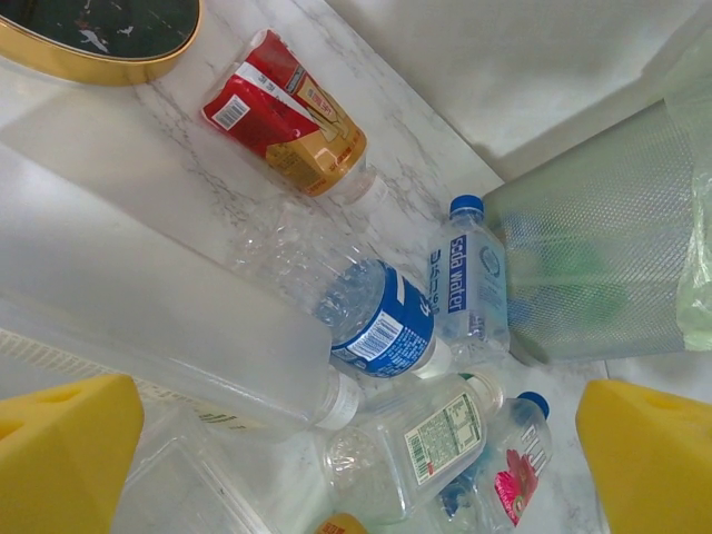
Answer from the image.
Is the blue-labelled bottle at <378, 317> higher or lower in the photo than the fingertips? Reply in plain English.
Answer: The blue-labelled bottle at <378, 317> is higher in the photo.
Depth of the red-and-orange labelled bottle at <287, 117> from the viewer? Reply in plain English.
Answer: The red-and-orange labelled bottle at <287, 117> appears at a camera distance of 25.2 centimetres.
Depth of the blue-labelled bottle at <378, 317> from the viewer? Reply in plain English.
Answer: The blue-labelled bottle at <378, 317> appears at a camera distance of 24.1 centimetres.
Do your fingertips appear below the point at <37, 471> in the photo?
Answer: No.
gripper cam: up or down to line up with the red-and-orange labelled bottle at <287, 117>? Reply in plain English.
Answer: In the camera picture, the vertical way to aim at the red-and-orange labelled bottle at <287, 117> is up.
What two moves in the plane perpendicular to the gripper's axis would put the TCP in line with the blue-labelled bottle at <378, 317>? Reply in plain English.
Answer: Aligning the claw with the blue-labelled bottle at <378, 317> in the tool frame takes 1.0 centimetres right and 7.1 centimetres down.
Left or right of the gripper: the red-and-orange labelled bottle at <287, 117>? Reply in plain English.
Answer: In this image, the red-and-orange labelled bottle at <287, 117> sits on the gripper's left.
